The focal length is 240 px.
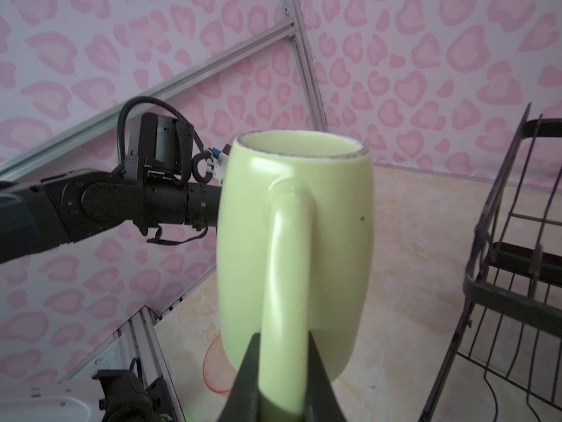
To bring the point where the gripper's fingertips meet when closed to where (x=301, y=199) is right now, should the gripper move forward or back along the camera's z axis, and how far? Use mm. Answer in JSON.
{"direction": "back", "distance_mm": 30}

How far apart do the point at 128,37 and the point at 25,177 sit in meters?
0.308

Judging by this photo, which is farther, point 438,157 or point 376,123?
point 376,123

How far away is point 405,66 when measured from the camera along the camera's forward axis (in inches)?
21.33

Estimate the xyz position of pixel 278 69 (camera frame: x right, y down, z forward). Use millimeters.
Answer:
(-7, -382, 683)

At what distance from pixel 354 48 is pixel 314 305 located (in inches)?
27.03

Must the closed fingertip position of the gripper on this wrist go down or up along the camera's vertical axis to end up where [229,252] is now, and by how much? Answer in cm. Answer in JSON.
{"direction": "up", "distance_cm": 3.7}

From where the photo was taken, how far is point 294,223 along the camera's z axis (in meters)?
0.061

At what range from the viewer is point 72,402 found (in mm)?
258

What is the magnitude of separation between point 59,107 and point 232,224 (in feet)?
1.815

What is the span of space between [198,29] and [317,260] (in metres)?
0.641

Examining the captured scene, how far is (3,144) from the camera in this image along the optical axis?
0.399 meters

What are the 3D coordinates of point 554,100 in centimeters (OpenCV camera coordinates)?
(46.9, -17.8, 40.7)

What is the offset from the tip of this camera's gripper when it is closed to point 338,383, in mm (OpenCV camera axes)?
(87, 187, 252)

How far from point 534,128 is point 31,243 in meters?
0.481

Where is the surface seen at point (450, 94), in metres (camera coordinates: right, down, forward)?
(0.365, -0.235, 0.510)

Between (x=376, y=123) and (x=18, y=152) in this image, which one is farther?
(x=376, y=123)

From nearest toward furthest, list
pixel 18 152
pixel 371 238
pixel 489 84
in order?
pixel 371 238
pixel 18 152
pixel 489 84

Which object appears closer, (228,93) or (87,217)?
(87,217)

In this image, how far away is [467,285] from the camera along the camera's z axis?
0.488ft

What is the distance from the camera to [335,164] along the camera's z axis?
0.068m

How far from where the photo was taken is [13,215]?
0.197m

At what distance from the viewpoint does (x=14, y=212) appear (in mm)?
197

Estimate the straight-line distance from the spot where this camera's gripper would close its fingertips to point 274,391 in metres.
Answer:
0.036

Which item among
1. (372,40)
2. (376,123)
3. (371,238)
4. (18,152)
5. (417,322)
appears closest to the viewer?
(371,238)

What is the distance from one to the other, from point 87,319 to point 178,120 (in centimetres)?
53.4

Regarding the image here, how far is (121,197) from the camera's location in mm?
246
